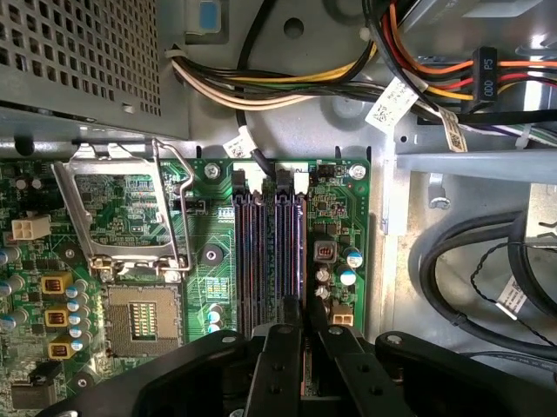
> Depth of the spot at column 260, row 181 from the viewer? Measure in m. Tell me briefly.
Around 0.163 m.
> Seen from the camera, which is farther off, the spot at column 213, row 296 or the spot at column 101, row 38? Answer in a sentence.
The spot at column 213, row 296 is farther.
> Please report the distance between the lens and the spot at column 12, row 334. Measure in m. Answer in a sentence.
The camera is 0.186 m from the spot at column 12, row 334.
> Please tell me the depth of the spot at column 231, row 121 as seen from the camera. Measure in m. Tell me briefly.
Somewhere near 0.175 m.
